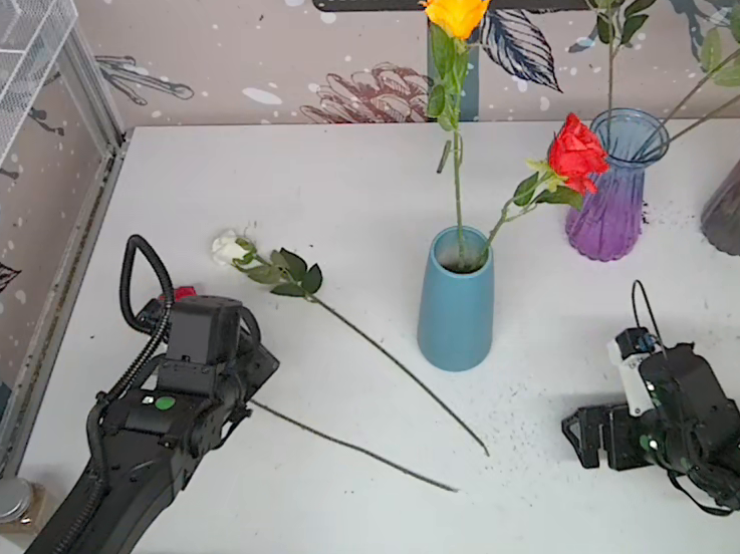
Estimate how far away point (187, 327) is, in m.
0.655
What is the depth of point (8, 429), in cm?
96.4
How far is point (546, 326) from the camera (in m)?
0.991
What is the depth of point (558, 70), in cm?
122.4
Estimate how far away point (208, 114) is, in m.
1.264
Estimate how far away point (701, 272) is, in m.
1.097
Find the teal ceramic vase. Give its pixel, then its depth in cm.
(455, 334), 94.4 cm
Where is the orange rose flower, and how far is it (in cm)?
(452, 7), 73.3 cm
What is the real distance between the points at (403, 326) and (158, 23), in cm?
60.5
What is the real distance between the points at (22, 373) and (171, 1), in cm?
57.7
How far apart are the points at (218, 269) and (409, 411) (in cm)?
35.0
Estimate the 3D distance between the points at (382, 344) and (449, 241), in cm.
21.9
